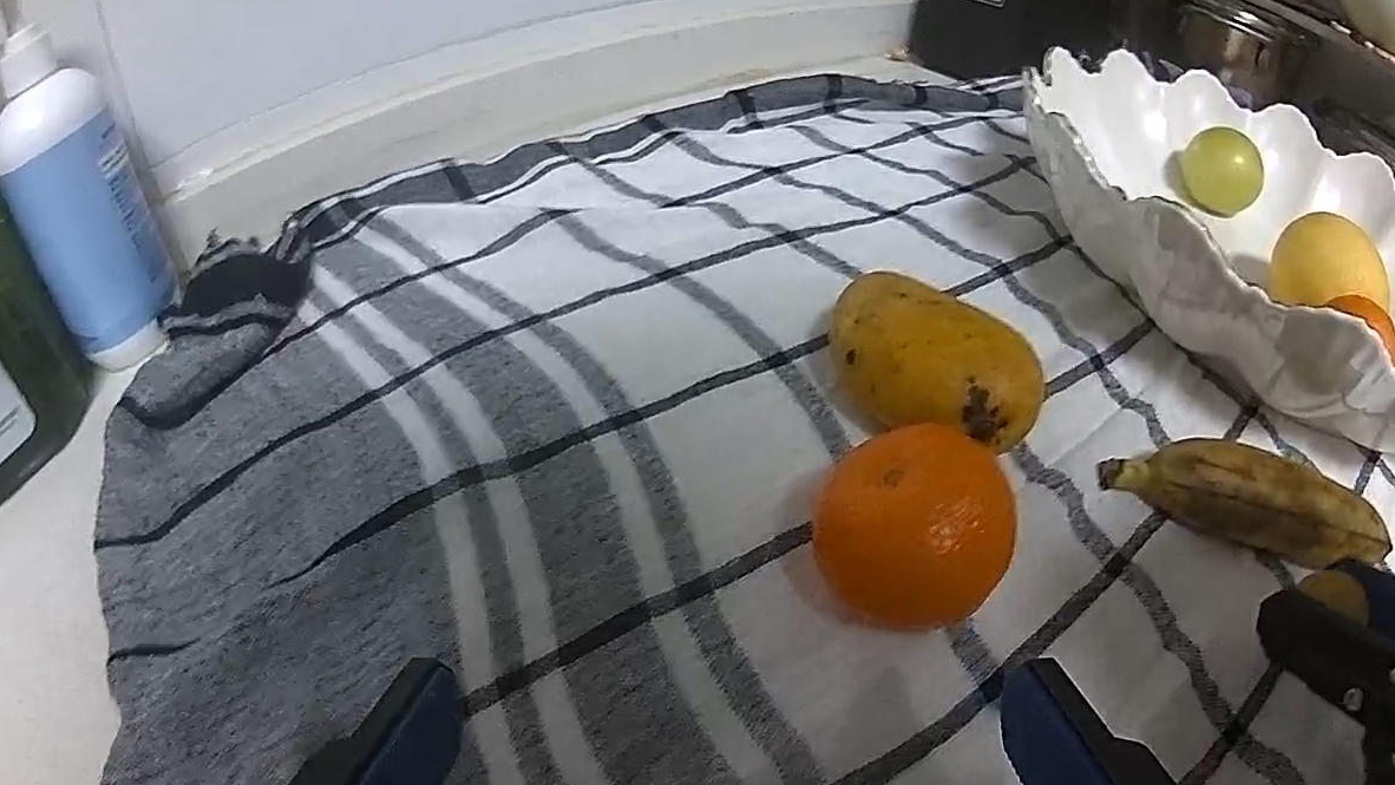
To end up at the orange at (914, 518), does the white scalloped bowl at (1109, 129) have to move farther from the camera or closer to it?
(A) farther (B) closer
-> B
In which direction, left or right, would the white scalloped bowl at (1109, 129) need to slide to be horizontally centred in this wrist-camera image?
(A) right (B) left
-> B
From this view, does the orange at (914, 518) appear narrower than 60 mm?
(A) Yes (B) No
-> A
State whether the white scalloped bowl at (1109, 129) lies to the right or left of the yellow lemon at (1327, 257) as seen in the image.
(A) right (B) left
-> B
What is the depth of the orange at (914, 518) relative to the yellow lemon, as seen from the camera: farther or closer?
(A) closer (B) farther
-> A
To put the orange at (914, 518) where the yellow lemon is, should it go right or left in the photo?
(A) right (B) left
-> A
